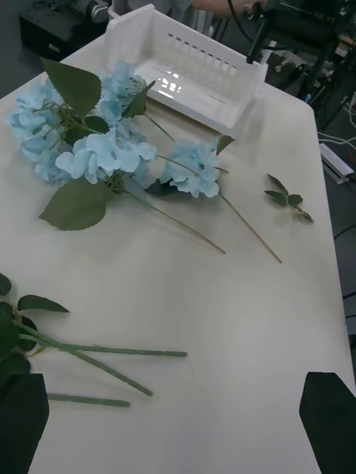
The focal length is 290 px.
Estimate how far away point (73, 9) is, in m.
2.046
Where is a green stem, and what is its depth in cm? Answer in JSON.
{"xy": [48, 341], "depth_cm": 31.0}
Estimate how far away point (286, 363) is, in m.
0.409
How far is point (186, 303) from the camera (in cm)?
41.3
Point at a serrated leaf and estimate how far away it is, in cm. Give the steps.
Position in the image: (76, 204)
Edge pixels: (63, 229), (92, 184)
Apparent size = sqrt((92 - 63)^2 + (229 - 184)^2) = 54 px
True size ≈ 7.8 cm
Depth = focal length * true size / apparent size = 290 * 7.8 / 54 = 41.9 cm
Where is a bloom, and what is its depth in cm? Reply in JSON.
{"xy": [199, 158], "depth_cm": 48.7}
